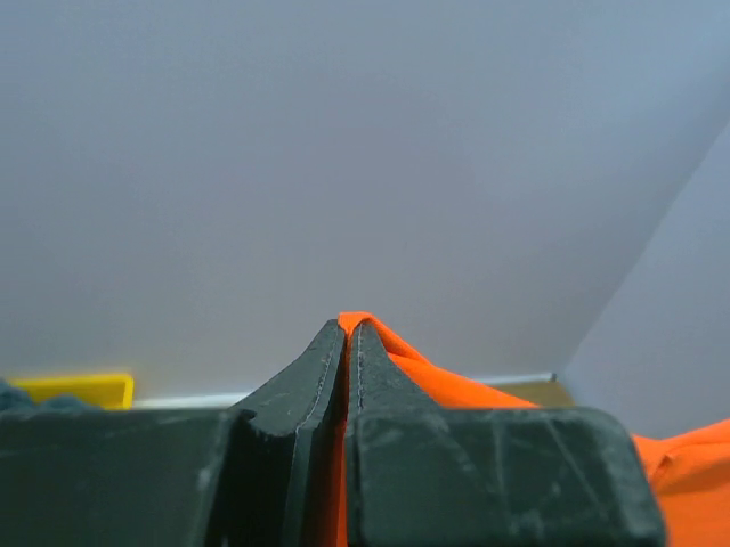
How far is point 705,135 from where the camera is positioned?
75.5 cm

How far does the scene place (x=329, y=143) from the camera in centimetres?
57.9

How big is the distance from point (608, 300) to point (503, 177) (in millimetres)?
483

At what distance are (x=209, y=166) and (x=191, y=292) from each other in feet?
0.670

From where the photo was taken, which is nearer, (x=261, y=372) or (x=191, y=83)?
(x=191, y=83)

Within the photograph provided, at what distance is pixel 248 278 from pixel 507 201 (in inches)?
16.88

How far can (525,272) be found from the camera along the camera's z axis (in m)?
0.846

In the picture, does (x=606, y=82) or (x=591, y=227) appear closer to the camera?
(x=606, y=82)

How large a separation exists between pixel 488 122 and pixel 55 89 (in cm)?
52.2

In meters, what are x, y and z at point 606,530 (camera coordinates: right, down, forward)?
(0.015, 0.016, 0.029)

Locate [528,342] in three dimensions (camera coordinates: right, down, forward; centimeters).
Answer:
(35.9, 14.0, 99.6)

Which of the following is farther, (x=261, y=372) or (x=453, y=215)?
(x=261, y=372)

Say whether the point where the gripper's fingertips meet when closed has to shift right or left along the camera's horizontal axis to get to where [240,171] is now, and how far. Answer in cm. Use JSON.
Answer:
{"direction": "left", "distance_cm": 15.8}

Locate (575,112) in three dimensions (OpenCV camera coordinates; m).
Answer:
(0.306, -0.248, 0.654)

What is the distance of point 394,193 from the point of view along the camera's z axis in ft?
2.147

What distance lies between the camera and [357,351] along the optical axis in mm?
112

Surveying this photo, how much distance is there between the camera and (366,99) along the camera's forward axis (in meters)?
0.558

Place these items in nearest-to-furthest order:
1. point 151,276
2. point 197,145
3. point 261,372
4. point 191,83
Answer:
point 191,83 < point 197,145 < point 151,276 < point 261,372

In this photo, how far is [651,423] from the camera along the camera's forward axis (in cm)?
90.2

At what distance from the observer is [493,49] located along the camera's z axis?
1.843ft

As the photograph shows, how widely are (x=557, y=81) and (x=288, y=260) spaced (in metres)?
0.460

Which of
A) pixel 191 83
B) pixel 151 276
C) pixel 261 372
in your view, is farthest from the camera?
pixel 261 372

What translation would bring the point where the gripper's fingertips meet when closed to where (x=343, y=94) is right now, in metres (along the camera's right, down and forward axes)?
(-0.024, -0.245, 0.396)

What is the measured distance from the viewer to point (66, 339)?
654mm

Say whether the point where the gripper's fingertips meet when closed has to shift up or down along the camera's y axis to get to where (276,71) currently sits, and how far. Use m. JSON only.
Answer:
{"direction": "up", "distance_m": 0.255}

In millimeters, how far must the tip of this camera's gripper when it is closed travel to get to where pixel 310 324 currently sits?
632

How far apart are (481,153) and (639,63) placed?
0.255 m
